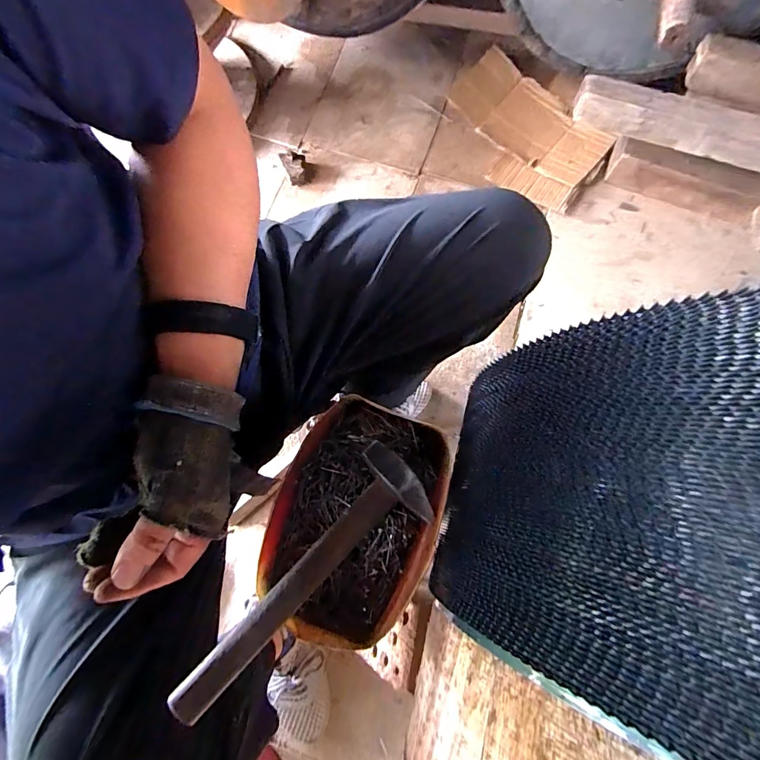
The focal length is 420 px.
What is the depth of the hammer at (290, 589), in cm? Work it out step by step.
Opposite edges: (402, 458), (187, 727)
True size across the view ≈ 28.4 cm
Apparent size = √((402 - 187)² + (727 - 458)²) = 344 px
Depth = focal length · true size / apparent size = 420 · 28.4 / 344 = 34.7 cm
